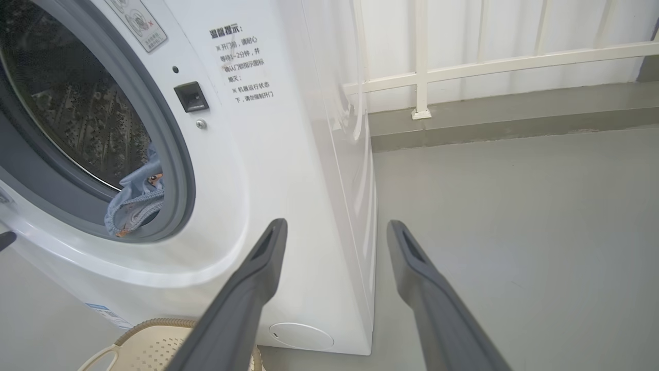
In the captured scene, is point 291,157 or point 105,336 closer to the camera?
point 291,157

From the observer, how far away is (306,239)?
0.25 m

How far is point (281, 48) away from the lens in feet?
0.49

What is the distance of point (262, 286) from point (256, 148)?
14.1 centimetres

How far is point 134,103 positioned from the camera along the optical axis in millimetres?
208

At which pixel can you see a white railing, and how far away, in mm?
[489,66], 821 mm

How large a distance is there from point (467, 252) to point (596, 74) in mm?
914

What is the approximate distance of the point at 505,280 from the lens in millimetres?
477

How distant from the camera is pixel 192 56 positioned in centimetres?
17.9

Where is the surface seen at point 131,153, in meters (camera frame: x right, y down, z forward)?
(-0.432, -0.068, 0.532)

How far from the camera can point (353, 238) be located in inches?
11.77

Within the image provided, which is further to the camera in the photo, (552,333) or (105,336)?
(105,336)

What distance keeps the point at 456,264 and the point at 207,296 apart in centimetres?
47.5

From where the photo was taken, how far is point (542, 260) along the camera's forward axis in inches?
19.34

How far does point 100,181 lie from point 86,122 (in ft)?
0.47

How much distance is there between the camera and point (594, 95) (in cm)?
84.8

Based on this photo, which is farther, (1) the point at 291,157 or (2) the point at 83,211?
(2) the point at 83,211

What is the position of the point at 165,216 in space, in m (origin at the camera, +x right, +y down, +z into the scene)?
(-0.196, 0.038, 0.294)
